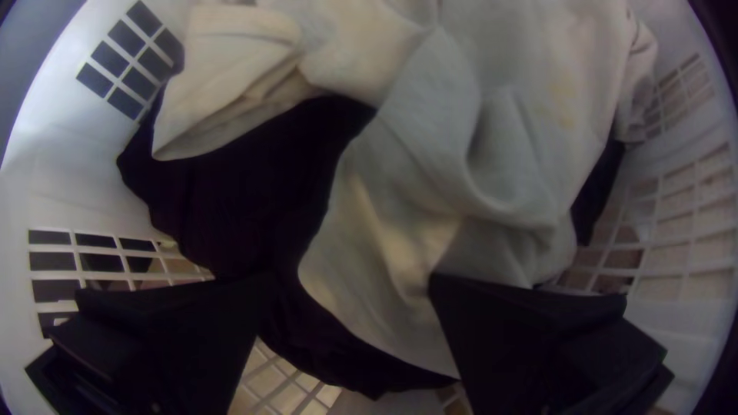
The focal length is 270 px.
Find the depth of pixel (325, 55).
13.5 cm
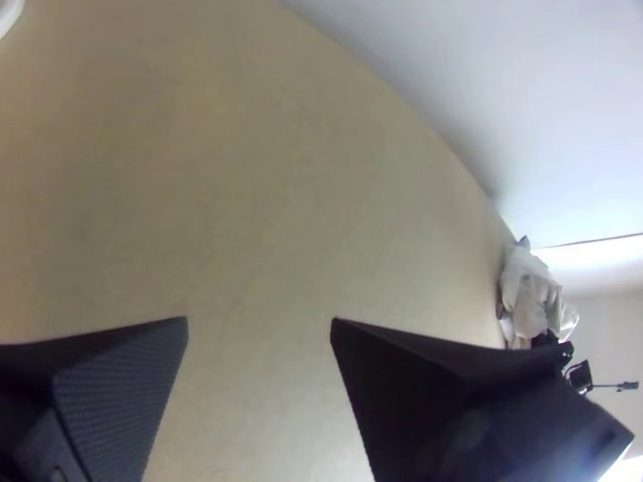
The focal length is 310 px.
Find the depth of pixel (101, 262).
16.1 cm
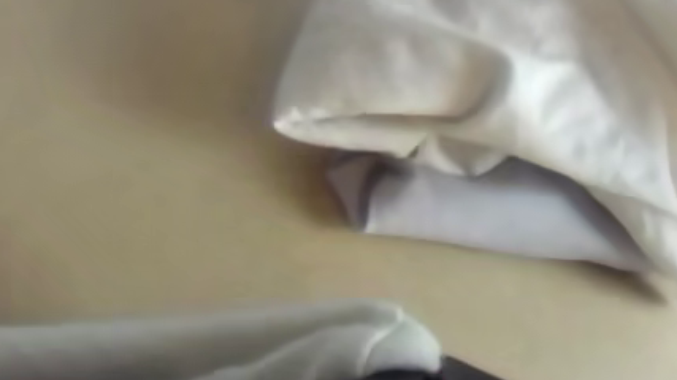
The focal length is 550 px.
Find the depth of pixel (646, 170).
19.6 cm
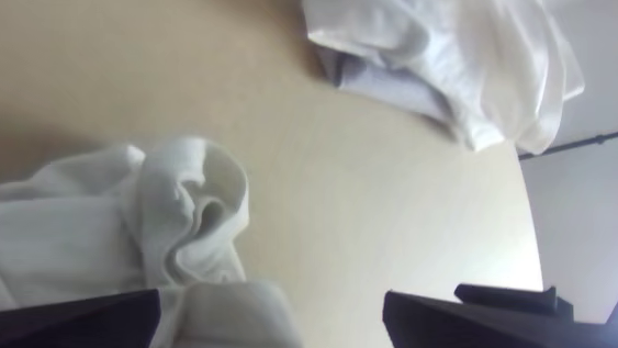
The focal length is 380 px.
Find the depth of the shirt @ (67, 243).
13.3 cm
